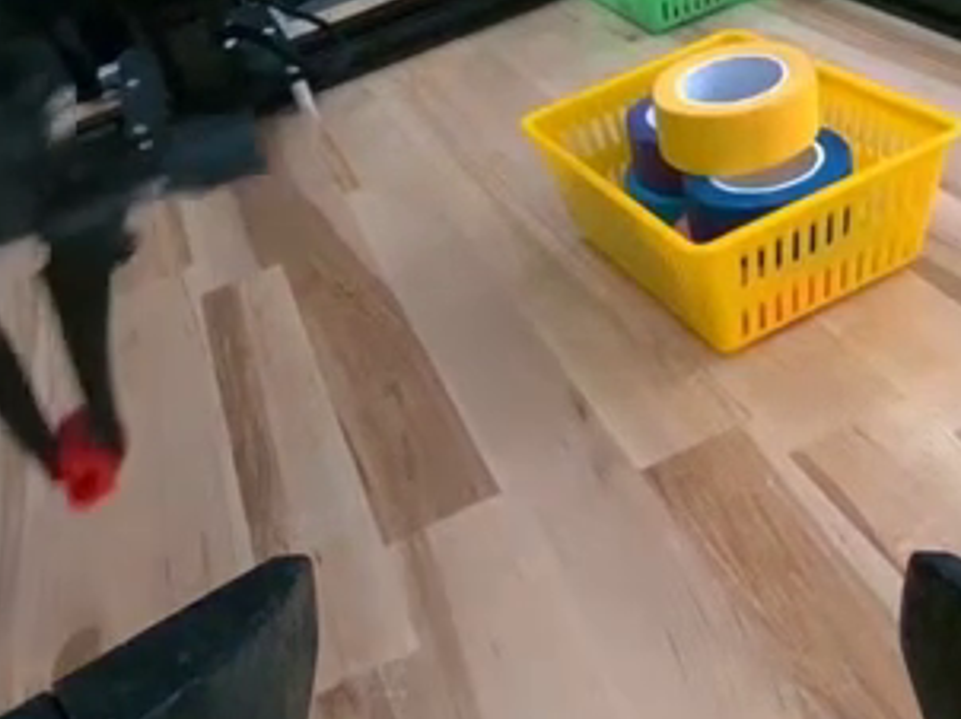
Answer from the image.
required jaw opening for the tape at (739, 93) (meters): 0.056
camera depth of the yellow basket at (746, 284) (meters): 0.356
